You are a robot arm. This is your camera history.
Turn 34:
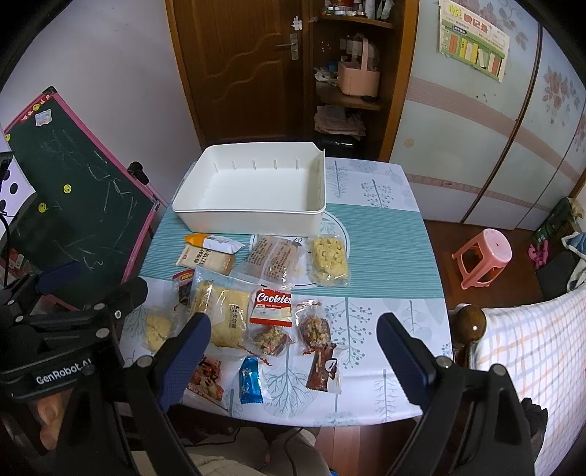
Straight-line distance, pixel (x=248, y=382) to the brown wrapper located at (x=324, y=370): 116 millimeters.
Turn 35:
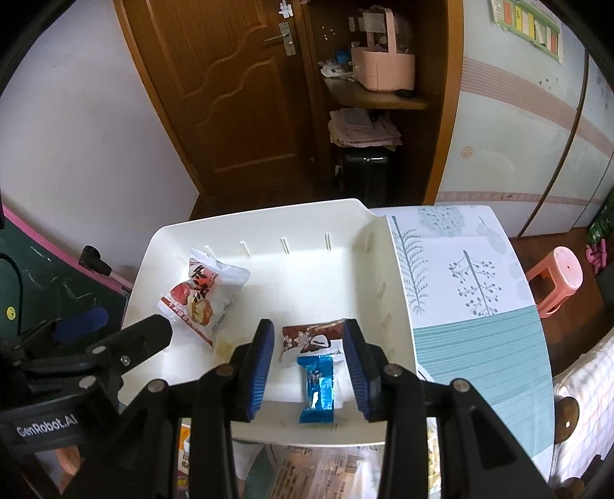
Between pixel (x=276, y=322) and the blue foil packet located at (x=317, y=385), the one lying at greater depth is pixel (x=276, y=322).
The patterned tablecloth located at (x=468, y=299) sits 253 millimeters from the camera.
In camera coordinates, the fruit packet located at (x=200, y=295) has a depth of 262 millimeters.
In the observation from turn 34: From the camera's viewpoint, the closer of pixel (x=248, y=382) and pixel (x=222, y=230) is pixel (x=248, y=382).
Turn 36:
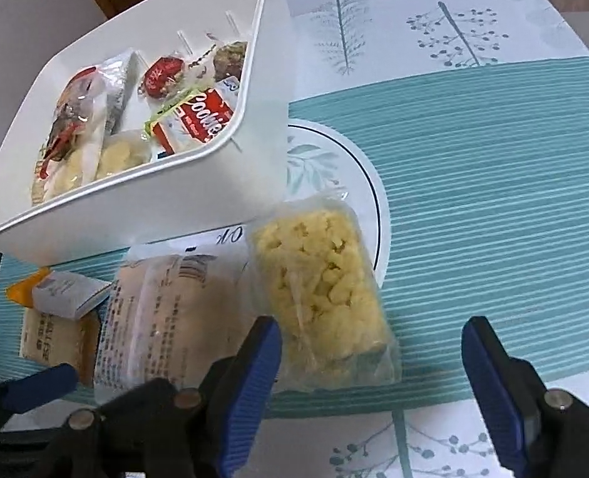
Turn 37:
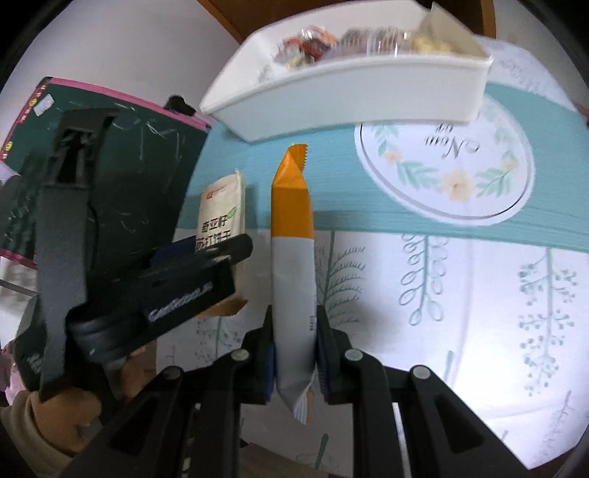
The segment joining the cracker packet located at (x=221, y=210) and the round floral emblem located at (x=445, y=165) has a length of 211 millimeters.
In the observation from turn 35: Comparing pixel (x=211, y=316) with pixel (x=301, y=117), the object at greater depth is pixel (x=301, y=117).
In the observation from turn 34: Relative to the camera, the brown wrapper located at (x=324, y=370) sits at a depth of 305 millimeters.
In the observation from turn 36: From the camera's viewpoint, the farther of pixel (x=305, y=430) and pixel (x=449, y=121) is pixel (x=449, y=121).
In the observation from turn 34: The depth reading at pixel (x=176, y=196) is 419 millimeters.
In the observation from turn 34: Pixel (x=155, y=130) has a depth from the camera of 990 millimeters.
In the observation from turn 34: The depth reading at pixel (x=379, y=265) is 414 millimeters.
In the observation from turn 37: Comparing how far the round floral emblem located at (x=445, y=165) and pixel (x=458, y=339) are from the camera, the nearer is pixel (x=458, y=339).
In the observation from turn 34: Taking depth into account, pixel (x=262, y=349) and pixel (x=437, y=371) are 278 millimeters apart.
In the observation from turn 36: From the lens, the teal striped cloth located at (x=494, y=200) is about 199 millimeters away.
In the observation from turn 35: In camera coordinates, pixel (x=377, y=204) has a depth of 1115 millimeters.
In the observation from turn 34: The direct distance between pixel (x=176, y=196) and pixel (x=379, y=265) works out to 439 millimeters.
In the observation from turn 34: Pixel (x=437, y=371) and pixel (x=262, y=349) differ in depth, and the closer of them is pixel (x=437, y=371).
